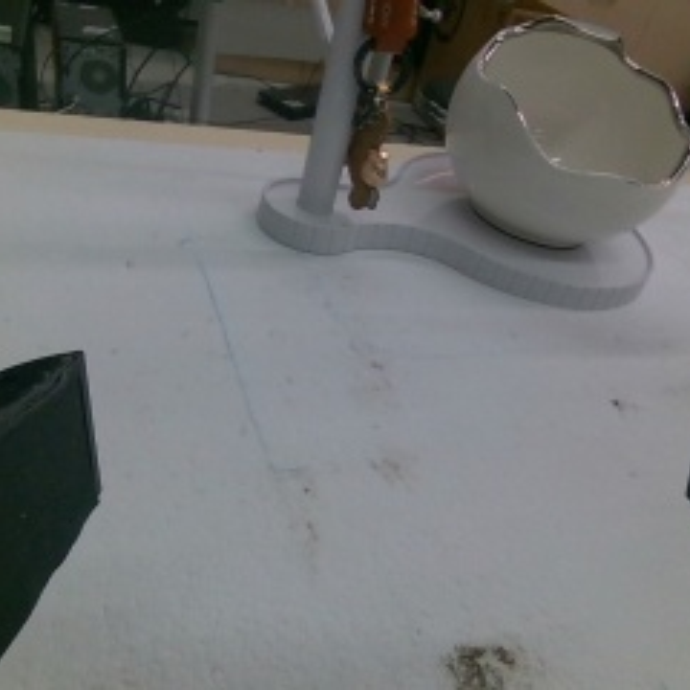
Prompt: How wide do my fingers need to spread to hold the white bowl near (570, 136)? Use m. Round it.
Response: 0.12 m

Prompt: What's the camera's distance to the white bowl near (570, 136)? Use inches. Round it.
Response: 16 in

